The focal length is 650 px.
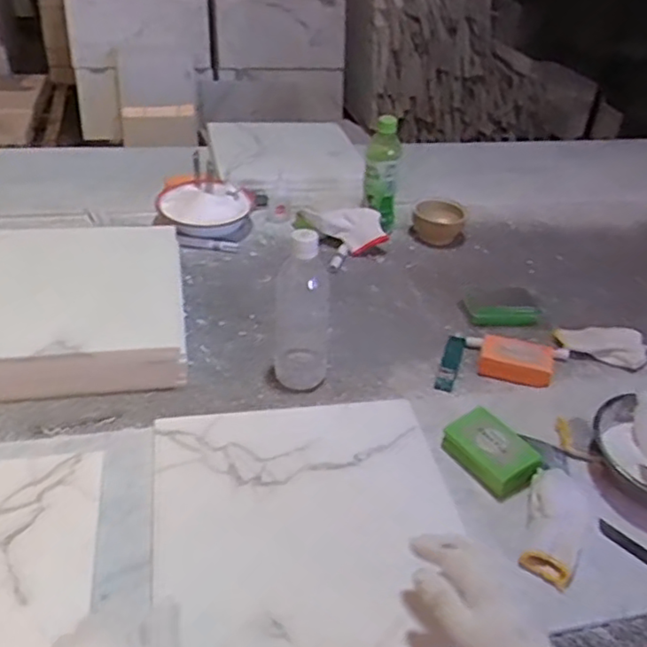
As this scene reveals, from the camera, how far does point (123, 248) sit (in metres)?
0.951

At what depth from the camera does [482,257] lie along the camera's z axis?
1.165 metres

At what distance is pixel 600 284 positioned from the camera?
111.1cm

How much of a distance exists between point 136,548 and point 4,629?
122mm

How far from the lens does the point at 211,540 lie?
62.3cm

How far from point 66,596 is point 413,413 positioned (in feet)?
1.371

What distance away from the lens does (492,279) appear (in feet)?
3.677

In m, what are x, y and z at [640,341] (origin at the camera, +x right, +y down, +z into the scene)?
(0.452, 0.026, 0.932)

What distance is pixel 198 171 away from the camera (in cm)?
117.1

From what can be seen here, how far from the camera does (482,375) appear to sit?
2.903 ft

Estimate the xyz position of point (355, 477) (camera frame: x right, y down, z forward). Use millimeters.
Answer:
(34, 163, 694)

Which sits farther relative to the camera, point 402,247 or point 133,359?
point 402,247

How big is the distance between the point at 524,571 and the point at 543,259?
0.691 meters

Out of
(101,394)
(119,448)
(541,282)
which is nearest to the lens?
(119,448)

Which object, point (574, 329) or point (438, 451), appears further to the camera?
point (574, 329)

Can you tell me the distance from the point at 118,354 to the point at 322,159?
72.3cm

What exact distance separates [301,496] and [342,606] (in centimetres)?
12.2

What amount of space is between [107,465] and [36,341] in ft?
0.645

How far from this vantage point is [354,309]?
0.978 m

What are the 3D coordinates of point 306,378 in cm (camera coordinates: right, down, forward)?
(-2.2, 6.8, 81.8)

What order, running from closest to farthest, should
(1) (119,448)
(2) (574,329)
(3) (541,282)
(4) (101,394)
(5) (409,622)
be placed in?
(5) (409,622)
(1) (119,448)
(4) (101,394)
(2) (574,329)
(3) (541,282)

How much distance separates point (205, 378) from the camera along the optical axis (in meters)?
0.842

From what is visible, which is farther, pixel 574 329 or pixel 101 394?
pixel 574 329
